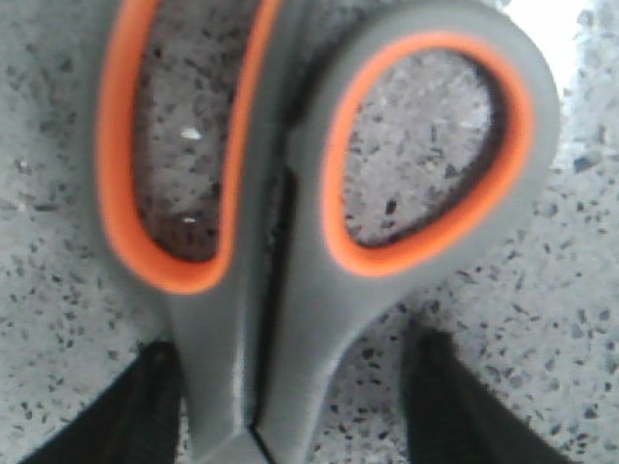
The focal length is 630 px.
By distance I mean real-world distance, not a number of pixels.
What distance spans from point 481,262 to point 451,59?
0.122ft

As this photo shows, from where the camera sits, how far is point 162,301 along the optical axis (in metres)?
0.122

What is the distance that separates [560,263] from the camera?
0.117m

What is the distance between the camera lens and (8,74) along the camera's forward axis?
117 mm

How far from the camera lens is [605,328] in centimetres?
11.9

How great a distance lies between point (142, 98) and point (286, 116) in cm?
2.9

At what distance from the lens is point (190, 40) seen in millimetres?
112

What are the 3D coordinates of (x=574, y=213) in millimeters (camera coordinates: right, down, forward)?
(47, -3, 114)

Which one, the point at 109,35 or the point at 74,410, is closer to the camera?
the point at 109,35

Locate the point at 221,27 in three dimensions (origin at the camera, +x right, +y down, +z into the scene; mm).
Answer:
(-16, -36, 111)

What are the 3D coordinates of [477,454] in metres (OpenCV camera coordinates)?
(0.022, 0.029, 0.086)

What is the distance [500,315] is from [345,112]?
50 millimetres

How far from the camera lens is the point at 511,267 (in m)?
0.118

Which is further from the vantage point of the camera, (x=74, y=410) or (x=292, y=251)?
(x=74, y=410)

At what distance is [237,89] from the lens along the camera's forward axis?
11.3cm

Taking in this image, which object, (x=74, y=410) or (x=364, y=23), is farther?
(x=74, y=410)

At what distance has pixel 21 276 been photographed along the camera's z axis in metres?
0.128

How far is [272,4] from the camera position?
0.339 feet

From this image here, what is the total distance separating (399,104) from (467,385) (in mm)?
48

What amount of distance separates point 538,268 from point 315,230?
4.3cm

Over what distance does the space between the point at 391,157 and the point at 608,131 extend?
37 mm
